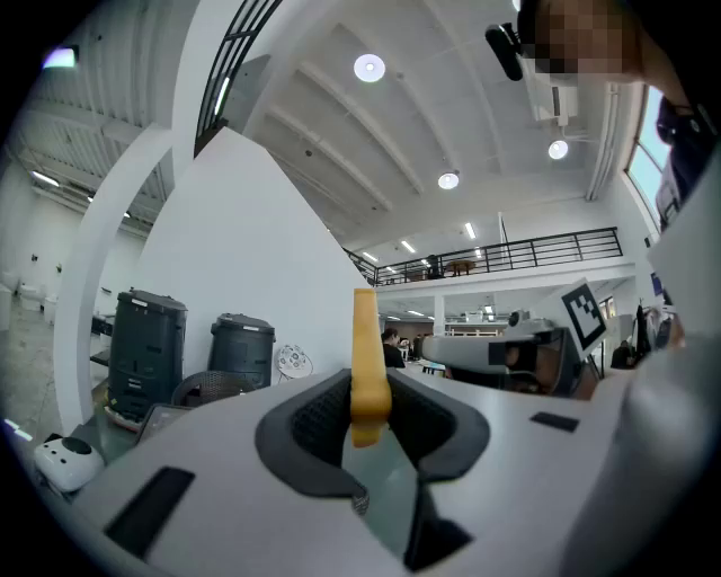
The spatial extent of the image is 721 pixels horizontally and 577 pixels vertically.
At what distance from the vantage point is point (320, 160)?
482.1 centimetres

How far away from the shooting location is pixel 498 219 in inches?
202.93

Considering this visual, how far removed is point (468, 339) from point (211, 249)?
2.48 meters

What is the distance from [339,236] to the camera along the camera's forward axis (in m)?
8.41

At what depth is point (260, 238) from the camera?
212.6 centimetres

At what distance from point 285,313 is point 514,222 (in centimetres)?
753.0

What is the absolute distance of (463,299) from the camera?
480.0 cm

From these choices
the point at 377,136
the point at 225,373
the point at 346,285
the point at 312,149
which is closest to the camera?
the point at 225,373

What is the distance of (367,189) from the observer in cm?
583.3

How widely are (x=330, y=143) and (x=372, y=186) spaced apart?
2.14 meters

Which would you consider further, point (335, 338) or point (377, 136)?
point (377, 136)

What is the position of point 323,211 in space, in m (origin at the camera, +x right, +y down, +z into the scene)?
(-1.744, -3.452, 7.201)

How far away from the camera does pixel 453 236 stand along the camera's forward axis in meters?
6.77

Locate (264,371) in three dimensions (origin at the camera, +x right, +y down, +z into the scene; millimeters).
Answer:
(-890, 762, 1323)

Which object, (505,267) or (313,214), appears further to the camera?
(505,267)

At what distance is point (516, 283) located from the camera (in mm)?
3226

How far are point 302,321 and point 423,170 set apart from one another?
6062 millimetres

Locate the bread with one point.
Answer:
(366, 362)
